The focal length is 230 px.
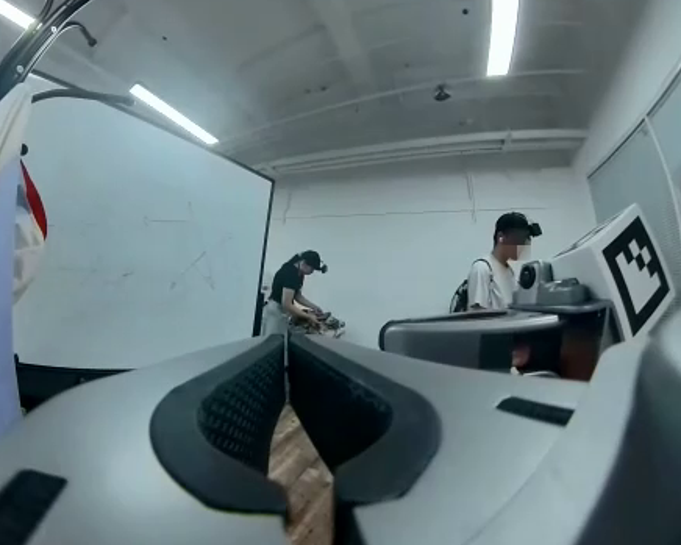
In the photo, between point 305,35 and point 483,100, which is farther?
point 483,100

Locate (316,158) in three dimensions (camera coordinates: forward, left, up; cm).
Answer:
(261.9, 25.4, 137.0)

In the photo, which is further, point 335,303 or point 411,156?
point 335,303

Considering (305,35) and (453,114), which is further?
(453,114)

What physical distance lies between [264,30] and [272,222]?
2.514 m

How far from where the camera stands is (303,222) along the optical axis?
3.163 m

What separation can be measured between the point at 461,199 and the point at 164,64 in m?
3.959

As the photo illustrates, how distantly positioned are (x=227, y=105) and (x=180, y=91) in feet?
2.313

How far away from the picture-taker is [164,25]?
3.699ft

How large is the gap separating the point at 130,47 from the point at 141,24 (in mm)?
383

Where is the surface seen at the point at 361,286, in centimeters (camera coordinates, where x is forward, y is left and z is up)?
(284.3, -24.8, -16.6)

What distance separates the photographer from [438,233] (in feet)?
8.754

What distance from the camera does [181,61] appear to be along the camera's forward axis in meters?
1.633

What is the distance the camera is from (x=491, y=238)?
248.5 centimetres

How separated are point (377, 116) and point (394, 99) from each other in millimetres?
323

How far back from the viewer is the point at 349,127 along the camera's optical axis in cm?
287.5

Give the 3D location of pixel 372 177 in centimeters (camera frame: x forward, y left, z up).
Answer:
(296.2, -45.6, 122.6)

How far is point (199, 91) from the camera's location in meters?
2.148

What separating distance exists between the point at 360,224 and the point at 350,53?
2055mm

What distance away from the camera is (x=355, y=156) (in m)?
2.563

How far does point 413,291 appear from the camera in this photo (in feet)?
8.778
